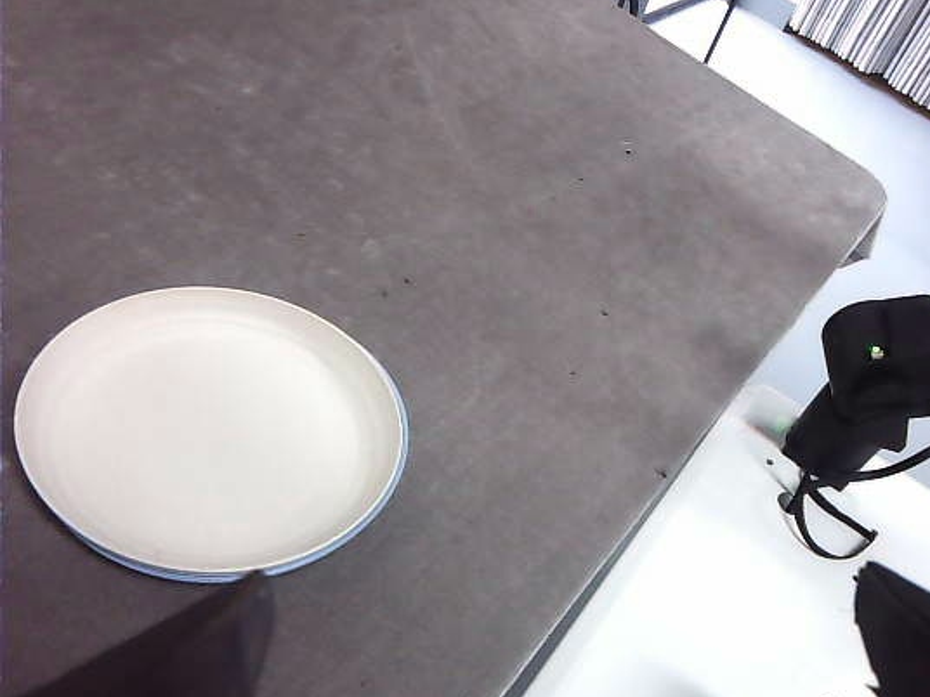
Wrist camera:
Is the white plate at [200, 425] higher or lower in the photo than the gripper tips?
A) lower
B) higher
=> B)
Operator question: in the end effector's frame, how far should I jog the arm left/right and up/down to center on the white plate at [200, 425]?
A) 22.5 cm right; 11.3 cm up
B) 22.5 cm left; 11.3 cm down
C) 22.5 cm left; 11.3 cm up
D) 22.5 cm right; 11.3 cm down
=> B)
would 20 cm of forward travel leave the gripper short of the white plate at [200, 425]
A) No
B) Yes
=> B)
